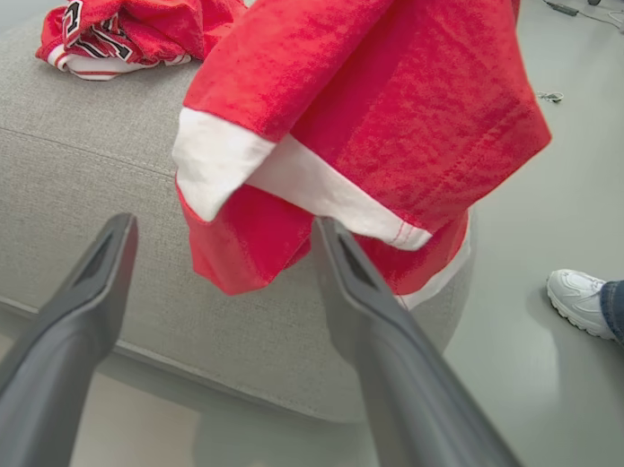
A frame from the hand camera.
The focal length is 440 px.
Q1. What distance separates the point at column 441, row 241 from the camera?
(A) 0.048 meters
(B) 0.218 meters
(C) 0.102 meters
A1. B

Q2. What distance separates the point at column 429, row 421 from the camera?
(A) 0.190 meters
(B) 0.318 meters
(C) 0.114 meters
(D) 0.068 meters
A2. D

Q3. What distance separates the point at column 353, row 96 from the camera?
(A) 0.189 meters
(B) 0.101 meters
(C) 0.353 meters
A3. A

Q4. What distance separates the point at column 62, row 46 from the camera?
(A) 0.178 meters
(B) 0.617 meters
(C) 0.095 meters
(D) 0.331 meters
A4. D

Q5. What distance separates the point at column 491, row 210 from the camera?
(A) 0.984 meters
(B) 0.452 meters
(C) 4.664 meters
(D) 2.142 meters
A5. A

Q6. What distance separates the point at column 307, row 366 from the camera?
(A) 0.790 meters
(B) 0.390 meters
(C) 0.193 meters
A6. B

